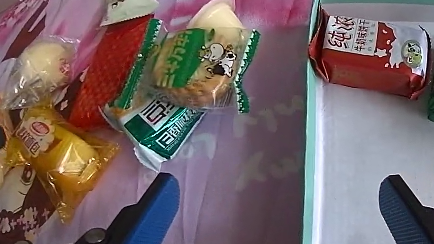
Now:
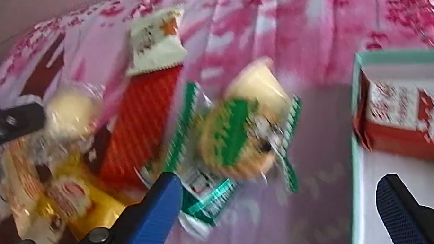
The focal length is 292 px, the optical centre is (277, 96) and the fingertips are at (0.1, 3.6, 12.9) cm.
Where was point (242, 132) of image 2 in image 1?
[197, 58]
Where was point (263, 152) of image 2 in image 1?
[216, 76]
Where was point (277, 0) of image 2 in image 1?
out of view
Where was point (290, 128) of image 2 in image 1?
[245, 57]
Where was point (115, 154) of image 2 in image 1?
[84, 100]
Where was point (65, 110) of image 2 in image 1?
[39, 55]
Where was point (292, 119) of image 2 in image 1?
[248, 48]
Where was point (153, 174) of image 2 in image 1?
[114, 109]
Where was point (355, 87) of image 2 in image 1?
[313, 19]
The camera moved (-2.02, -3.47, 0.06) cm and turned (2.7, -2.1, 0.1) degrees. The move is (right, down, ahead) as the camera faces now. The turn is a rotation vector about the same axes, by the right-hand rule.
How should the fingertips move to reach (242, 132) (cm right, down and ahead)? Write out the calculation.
Match in image 1: (197, 58)
Lens distortion: small
Corrected for the turn = (197, 58) rotated by (-2.7, 2.1, -0.1) degrees = (209, 72)
Parallax in y = 72 − 132 = -60 px
Pixels from centre = 72 − 96 = -24 px
Depth = (focal length × move down − pixels from centre × move ahead) / parallax = (292 × (-3.47) − (-24) × 0.06) / (-60) = (-1013.24 − (-1.44)) / (-60) = -1011.8 / (-60) = 16.9 cm
Right of the camera = (x − centre x) × depth / focal length = (242 − 277) × 16.9 / 292 = -2.0 cm
Down from the camera = (y − centre y) × depth / focal length = (132 − 96) × 16.9 / 292 = 2.1 cm
Offset = (right, down, depth) − fingertips = (-2.0, 2.1, 16.9) − (0.1, 3.6, 12.9) = (-2.1, -1.5, 4.0) cm
Between the fingers? no
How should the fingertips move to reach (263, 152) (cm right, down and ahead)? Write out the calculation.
Match in image 1: (216, 76)
Lens distortion: small
Corrected for the turn = (216, 76) rotated by (-2.7, 2.1, -0.1) degrees = (227, 90)
Parallax in y = 90 − 152 = -62 px
Pixels from centre = 90 − 96 = -6 px
Depth = (focal length × move down − pixels from centre × move ahead) / parallax = (292 × (-3.47) − (-6) × 0.06) / (-62) = (-1013.24 − (-0.36)) / (-62) = -1012.88 / (-62) = 16.3 cm
Right of the camera = (x − centre x) × depth / focal length = (263 − 277) × 16.3 / 292 = -0.8 cm
Down from the camera = (y − centre y) × depth / focal length = (152 − 96) × 16.3 / 292 = 3.1 cm
Offset = (right, down, depth) − fingertips = (-0.8, 3.1, 16.3) − (0.1, 3.6, 12.9) = (-0.9, -0.5, 3.4) cm
Between the fingers? no
